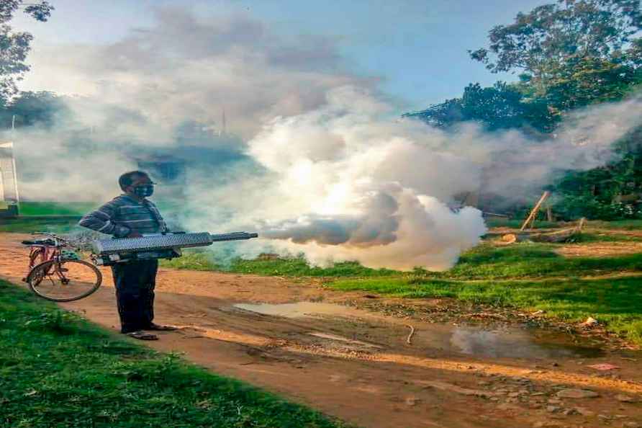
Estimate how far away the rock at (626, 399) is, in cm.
596.9
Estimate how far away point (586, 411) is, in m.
5.477
